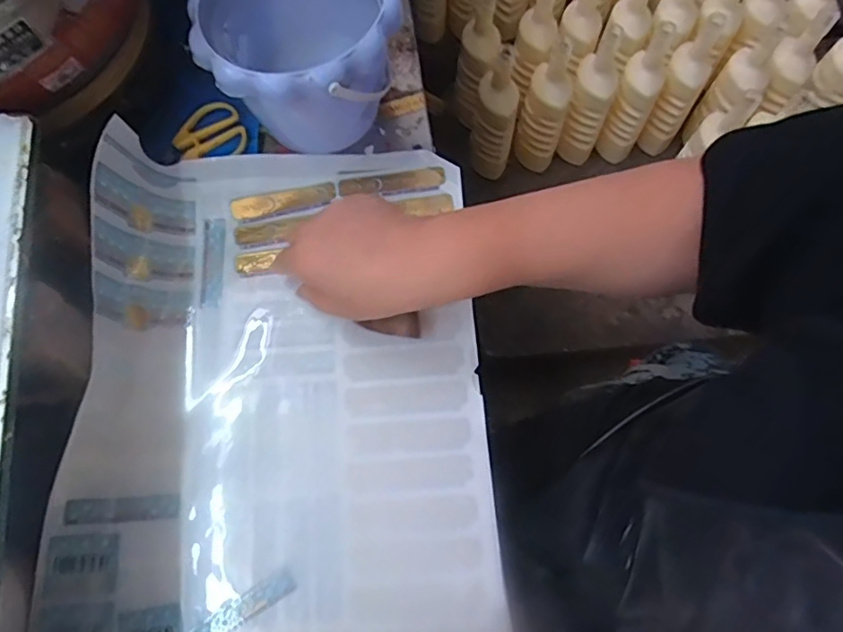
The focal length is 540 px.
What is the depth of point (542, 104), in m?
0.933
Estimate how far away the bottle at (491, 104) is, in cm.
98.1
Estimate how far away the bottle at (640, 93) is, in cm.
98.1
